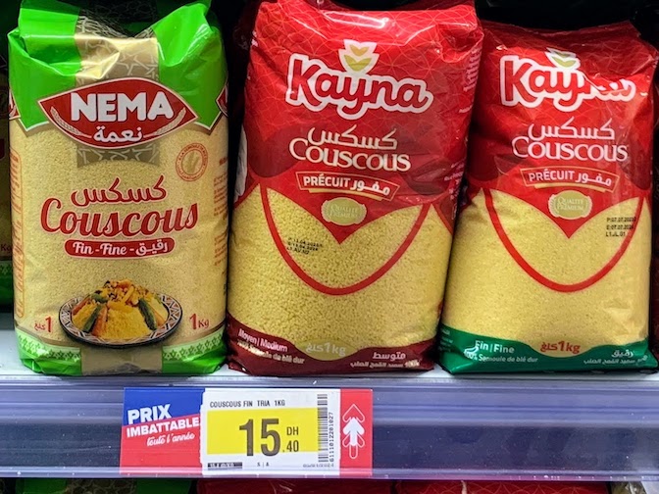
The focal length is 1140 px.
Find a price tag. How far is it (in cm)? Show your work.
Location: (285, 430)
Edge pixels: (201, 430), (372, 432)
Apparent span = √((372 − 201)² + (432 − 430)²) = 171 px
True span ≈ 9.6 cm
Depth = focal length × true span ÷ apparent span = 1140 × 9.6 ÷ 171 = 64.0 cm
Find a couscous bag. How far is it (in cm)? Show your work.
Location: (556, 206)
Edge pixels: (535, 368), (577, 32)
Apparent span = √((577 − 535)² + (368 − 32)²) = 339 px
True span ≈ 19.6 cm
Depth = focal length × true span ÷ apparent span = 1140 × 19.6 ÷ 339 = 65.9 cm
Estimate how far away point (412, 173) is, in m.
0.65
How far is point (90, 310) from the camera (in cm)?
64.3
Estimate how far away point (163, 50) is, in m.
0.62
